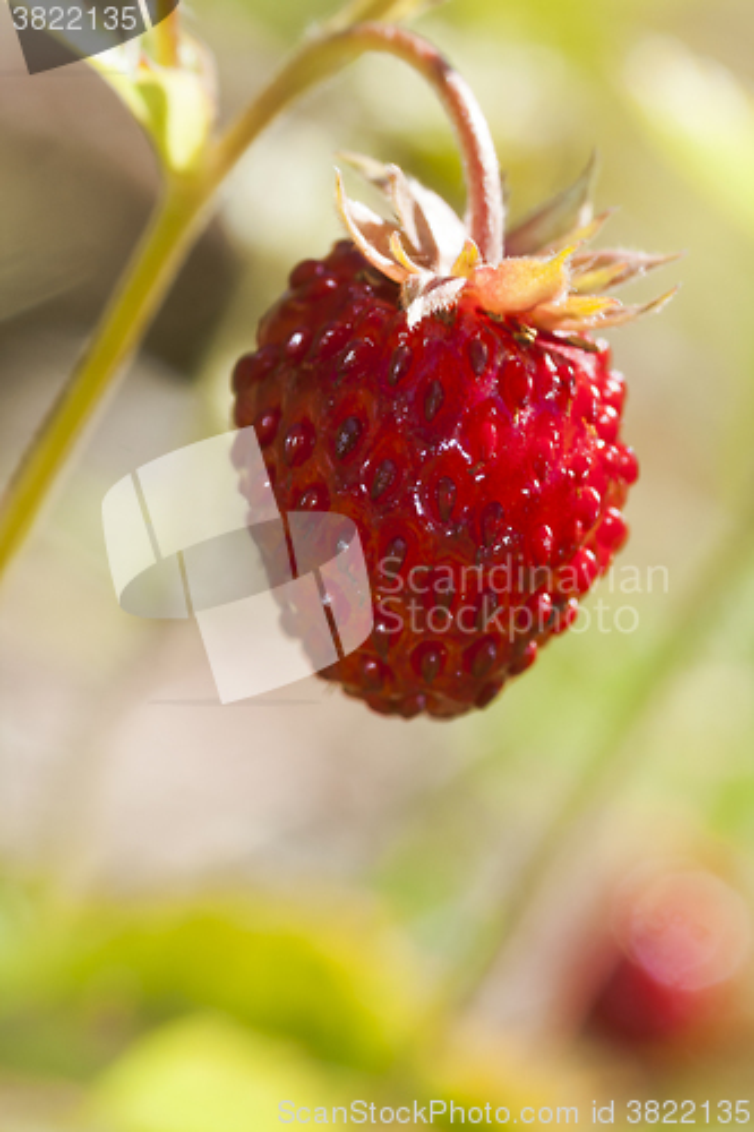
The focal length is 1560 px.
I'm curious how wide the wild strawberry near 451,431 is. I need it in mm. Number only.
12
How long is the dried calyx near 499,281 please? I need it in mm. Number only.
10
